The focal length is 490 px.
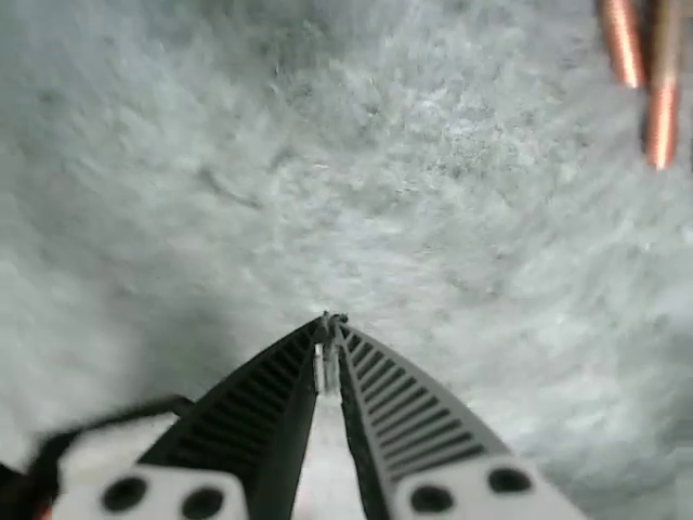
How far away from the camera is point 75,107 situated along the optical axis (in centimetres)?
16.7

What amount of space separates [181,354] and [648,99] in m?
0.198

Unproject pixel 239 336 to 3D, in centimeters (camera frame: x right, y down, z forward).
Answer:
(-4.4, 3.2, 20.2)

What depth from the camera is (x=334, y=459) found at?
22.9 centimetres

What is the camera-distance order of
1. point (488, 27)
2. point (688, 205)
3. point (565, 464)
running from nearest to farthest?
point (488, 27) < point (688, 205) < point (565, 464)

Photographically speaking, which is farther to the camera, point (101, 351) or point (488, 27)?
point (101, 351)

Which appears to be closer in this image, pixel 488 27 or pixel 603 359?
pixel 488 27

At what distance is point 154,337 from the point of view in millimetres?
204

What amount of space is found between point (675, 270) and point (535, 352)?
59 mm

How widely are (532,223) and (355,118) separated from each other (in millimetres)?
74

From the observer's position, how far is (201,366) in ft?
0.689

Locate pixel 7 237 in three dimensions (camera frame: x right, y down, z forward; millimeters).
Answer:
(-130, -8, 188)

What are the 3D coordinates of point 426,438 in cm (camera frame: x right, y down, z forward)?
(1.4, 3.2, 8.7)

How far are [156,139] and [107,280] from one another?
62mm

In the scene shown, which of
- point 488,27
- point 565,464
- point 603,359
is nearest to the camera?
point 488,27

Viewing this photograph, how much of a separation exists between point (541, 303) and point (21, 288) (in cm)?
20.7

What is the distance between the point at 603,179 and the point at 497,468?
0.425ft

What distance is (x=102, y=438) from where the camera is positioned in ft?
0.723

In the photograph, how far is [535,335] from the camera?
7.73 inches

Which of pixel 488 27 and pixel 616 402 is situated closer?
pixel 488 27

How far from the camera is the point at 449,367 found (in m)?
0.205

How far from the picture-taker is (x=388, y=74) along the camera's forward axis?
15.9cm

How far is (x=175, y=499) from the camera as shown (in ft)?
0.236
